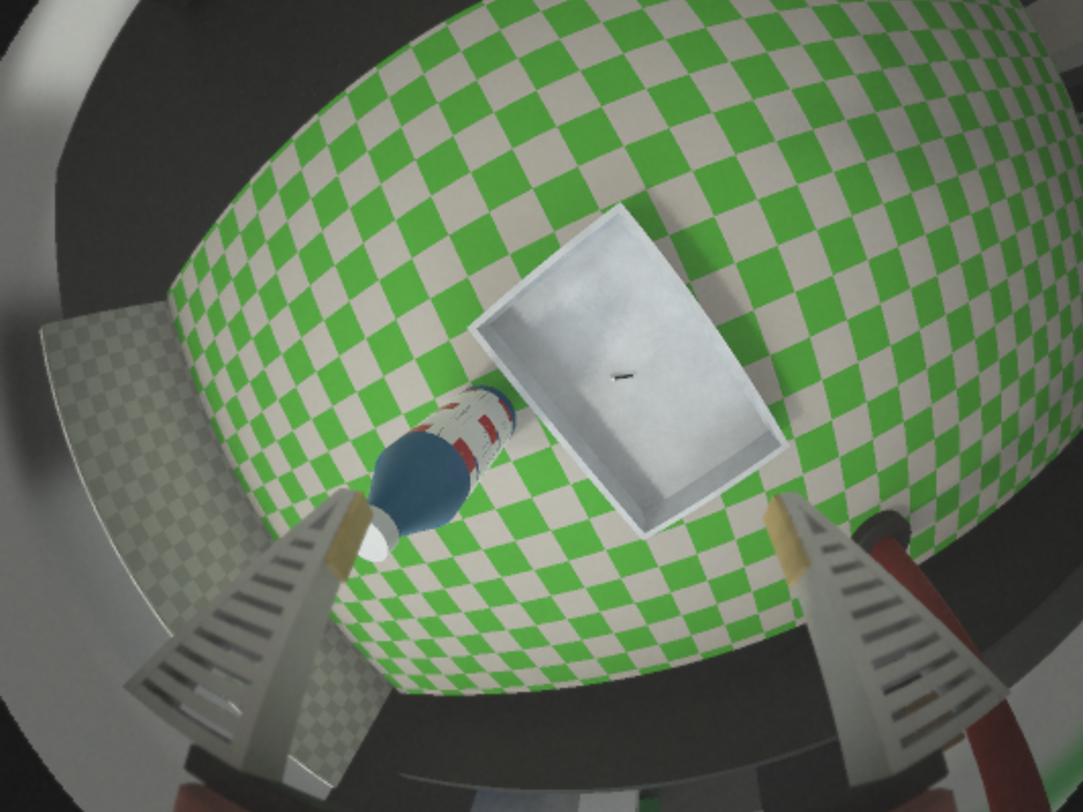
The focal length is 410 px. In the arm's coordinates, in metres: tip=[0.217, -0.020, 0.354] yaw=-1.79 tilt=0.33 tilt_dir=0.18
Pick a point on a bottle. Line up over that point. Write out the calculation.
Bottle: pixel (436, 467)
Where the gripper would land: (611, 336)
Gap right in the picture: about -0.098 m
Gap up in the picture: about -0.061 m
Picture right, in the arm's axes = (cos(yaw), sin(yaw)) = (cos(-1.79), sin(-1.79)) = (-0.217, -0.976)
Picture up, in the arm's axes = (-sin(yaw), cos(yaw)) = (0.976, -0.217)
Move = gap right * picture right + gap up * picture up = -0.098 * (-0.217, -0.976) + (-0.061) * (0.976, -0.217) = (-0.038, 0.109) m
Goal = tip + move = (0.217, -0.020) + (-0.038, 0.109) = (0.179, 0.089) m
Distance to move = sqrt((-0.038)^2 + 0.109^2) = 0.115 m
Lined up before moving (within 0.02 m)? 0.115 >= 0.02, so no
